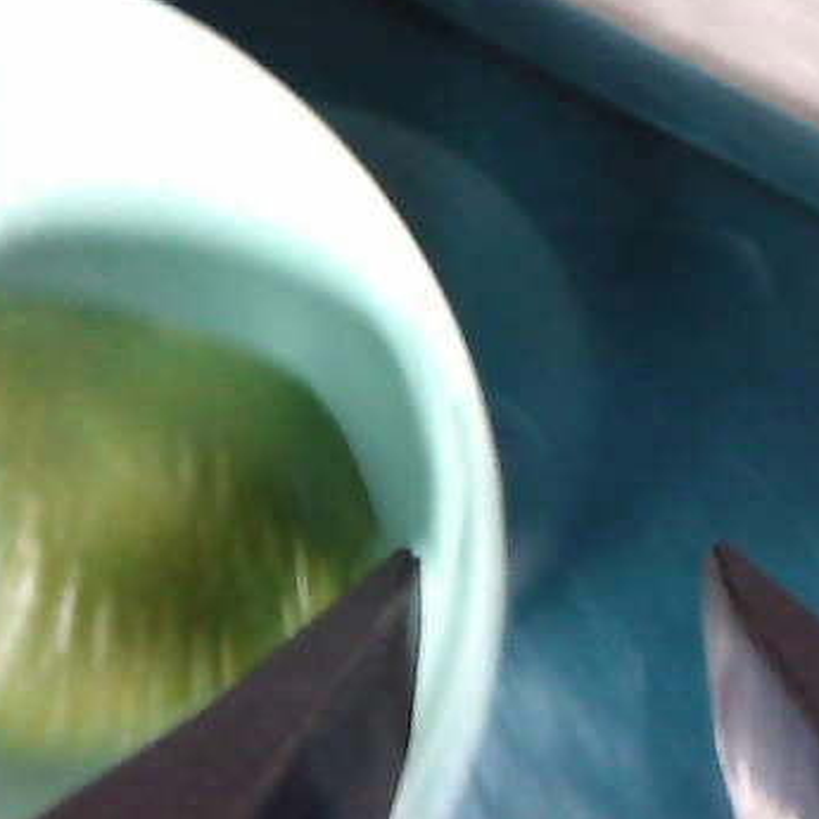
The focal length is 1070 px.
With the gripper as reference, the bowl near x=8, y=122 sits to the left.
The dark tray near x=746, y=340 is located 5 centimetres from the end effector's fingertips.
